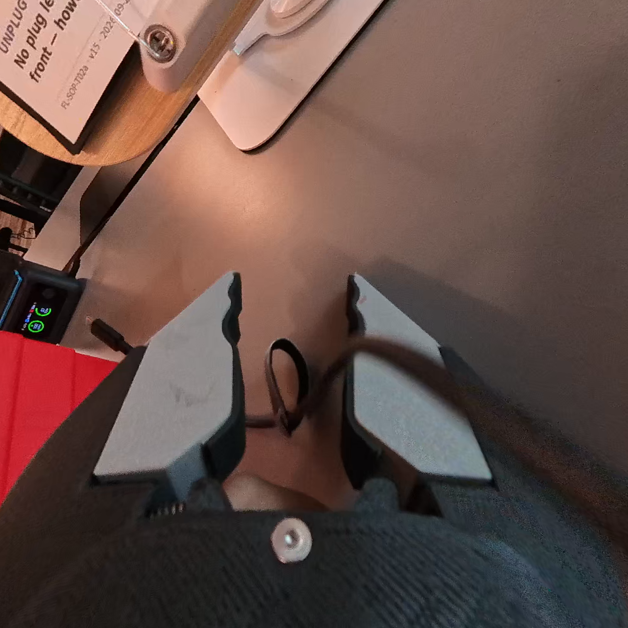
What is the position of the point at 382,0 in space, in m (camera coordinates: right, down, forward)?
(0.038, -0.179, 0.190)

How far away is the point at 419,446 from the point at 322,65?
0.23m

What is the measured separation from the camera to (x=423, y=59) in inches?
6.58

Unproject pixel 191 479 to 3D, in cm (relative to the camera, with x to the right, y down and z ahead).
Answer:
(-2.5, 3.3, 6.5)

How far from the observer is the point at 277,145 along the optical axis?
216 millimetres

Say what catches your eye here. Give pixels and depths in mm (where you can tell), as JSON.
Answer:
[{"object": "loose black plug", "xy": [108, 333], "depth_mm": 266}, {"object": "thin black USB cable", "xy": [393, 349]}]

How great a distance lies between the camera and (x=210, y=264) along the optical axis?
0.23 meters

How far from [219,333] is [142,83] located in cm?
12.2

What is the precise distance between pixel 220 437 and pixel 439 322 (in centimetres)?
9.5

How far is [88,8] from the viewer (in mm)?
122

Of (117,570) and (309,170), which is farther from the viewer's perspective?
(309,170)

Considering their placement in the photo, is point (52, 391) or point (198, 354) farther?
point (52, 391)

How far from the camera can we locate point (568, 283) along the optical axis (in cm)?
11.3

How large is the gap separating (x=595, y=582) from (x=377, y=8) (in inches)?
10.09

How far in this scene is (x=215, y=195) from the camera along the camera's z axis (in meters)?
0.24

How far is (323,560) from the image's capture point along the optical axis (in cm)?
4.9

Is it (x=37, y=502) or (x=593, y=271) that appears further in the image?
(x=593, y=271)

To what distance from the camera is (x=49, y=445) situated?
0.211 ft
